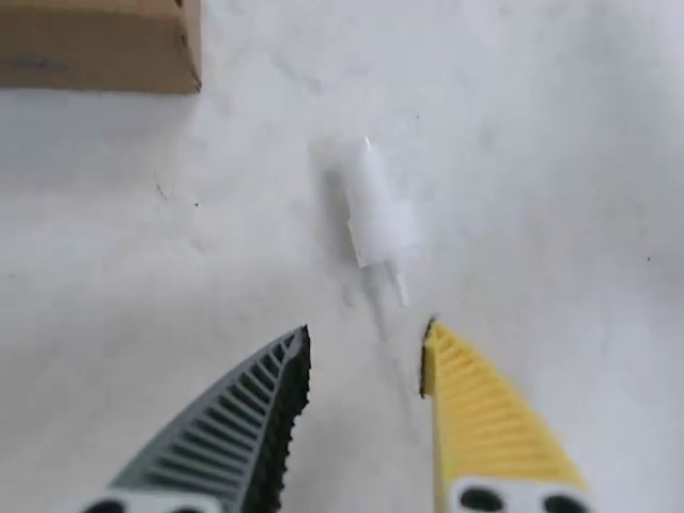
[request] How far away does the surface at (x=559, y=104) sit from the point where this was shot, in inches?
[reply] 8.3 inches
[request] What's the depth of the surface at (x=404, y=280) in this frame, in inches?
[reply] 7.8 inches
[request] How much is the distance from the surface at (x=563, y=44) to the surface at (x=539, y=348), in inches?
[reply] 5.3 inches
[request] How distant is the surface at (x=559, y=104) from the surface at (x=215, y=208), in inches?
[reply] 6.0 inches
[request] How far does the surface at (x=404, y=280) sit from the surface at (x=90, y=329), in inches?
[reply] 4.8 inches
